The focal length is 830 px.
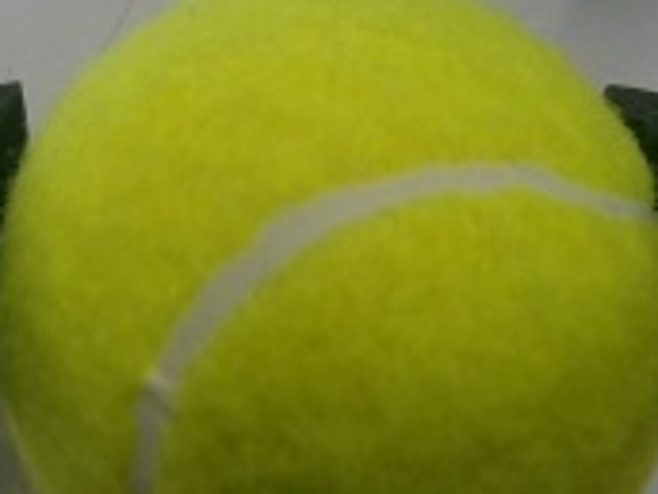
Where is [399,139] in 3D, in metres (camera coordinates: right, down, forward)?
(0.004, -0.007, 0.052)

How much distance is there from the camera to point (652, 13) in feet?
0.525

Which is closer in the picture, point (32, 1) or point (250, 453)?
point (250, 453)

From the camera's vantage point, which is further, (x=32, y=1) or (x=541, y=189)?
(x=32, y=1)

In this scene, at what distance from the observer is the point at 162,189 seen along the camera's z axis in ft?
0.173

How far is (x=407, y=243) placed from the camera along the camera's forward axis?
0.168 ft

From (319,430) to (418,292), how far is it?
0.011 m

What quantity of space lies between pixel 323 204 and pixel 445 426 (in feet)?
0.052

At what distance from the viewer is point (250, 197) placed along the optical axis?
0.051 m

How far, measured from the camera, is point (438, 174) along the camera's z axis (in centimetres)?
5.2

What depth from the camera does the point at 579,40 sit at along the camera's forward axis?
15.3 centimetres

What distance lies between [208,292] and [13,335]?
2.1 cm

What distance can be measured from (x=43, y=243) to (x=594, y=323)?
0.127 feet

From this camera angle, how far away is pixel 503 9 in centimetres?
15.0

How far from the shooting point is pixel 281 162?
0.051 metres

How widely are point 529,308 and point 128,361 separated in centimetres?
2.6

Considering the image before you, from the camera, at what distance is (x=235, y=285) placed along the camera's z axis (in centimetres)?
5.1

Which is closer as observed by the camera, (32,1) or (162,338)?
(162,338)

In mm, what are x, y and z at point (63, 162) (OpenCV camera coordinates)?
(-20, -6, 59)

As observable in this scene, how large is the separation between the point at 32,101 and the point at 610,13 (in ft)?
0.347

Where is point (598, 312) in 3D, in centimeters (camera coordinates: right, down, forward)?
(1.8, 0.4, 5.7)
